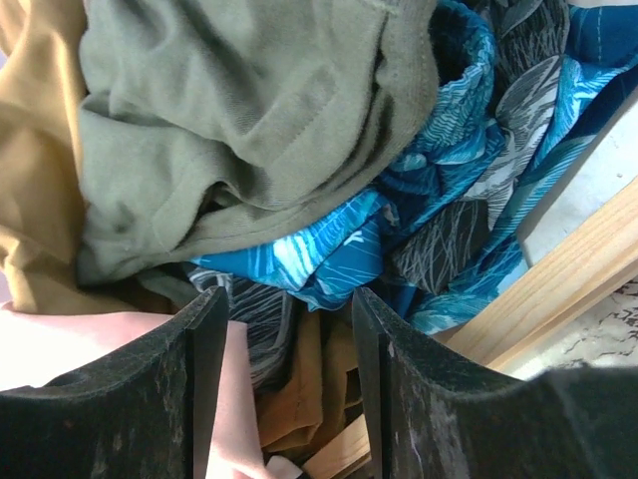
Now find how far the surface at 357,253 is from the teal-blue leaf-print shorts at 441,191.
(A) 1.6 inches
(B) 0.8 inches
(A) 1.6 inches

Quick one: the surface at 335,355 or the teal-blue leaf-print shorts at 441,191, which is farther out from the camera?
(A) the surface at 335,355
(B) the teal-blue leaf-print shorts at 441,191
(A) the surface at 335,355

Which one is less deep in the scene, the surface at 129,219 or the surface at 82,345?
(A) the surface at 82,345
(B) the surface at 129,219
(A) the surface at 82,345

Tell me which of the surface at 357,253 and the surface at 97,201 sits nearer to the lens.
(A) the surface at 357,253
(B) the surface at 97,201
(A) the surface at 357,253

Tell me how far into the scene the surface at 496,108 sits, measured from the camera.
(A) 5.5 inches
(B) 8.7 inches
(A) 5.5 inches

Checking: how far is the surface at 82,345 from the surface at 97,201?
(A) 6.1 inches
(B) 3.0 inches
(C) 12.3 inches
(D) 24.8 inches
(B) 3.0 inches

